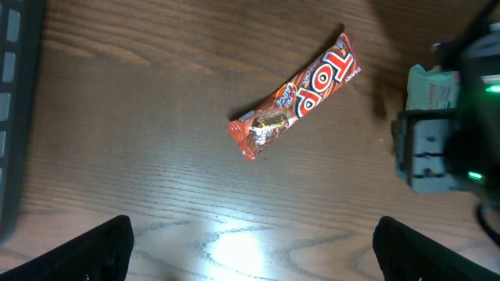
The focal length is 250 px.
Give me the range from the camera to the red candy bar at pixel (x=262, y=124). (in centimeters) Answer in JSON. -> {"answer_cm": 28.2}
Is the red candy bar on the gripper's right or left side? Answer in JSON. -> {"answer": "right"}
